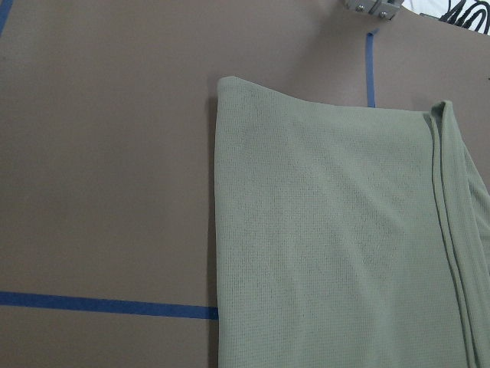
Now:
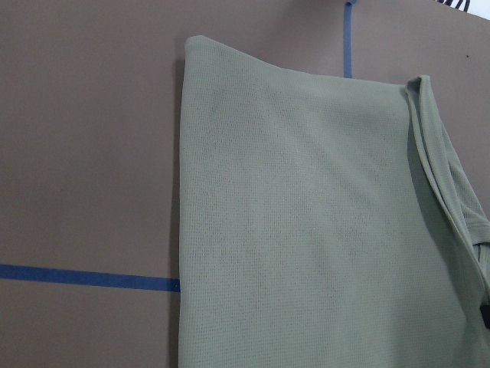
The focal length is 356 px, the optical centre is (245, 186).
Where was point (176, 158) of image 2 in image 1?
[211, 191]
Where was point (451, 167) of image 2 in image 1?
[474, 190]
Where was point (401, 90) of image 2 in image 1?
[425, 116]
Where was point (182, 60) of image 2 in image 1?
[215, 98]
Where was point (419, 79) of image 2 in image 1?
[442, 104]
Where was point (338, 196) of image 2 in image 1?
[365, 224]
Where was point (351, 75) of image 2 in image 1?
[374, 103]
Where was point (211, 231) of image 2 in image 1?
[246, 261]
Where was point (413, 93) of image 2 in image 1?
[436, 118]
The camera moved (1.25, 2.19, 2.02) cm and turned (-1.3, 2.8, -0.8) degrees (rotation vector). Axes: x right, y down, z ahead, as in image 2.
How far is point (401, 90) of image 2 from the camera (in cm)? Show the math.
Same point in image 1: (425, 116)
Lens distortion: small
Corrected for the turn = (425, 116) rotated by (1.3, -2.8, 0.8) degrees = (405, 112)
Parallax in y = 112 - 90 = 22 px
Pixels from centre = 112 - 186 = -74 px
Depth = (focal length * move down - pixels from centre * move ahead) / parallax = (356 * 2.19 - (-74) * 2.02) / 22 = (779.64 - (-149.48)) / 22 = 929.12 / 22 = 42.2 cm
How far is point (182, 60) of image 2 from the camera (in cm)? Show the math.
Same point in image 1: (215, 98)
Lens distortion: small
Corrected for the turn = (215, 98) rotated by (1.3, -2.8, 0.8) degrees = (198, 88)
Parallax in y = 88 - 60 = 28 px
Pixels from centre = 88 - 186 = -98 px
Depth = (focal length * move down - pixels from centre * move ahead) / parallax = (356 * 2.19 - (-98) * 2.02) / 28 = (779.64 - (-197.96)) / 28 = 977.6 / 28 = 34.9 cm
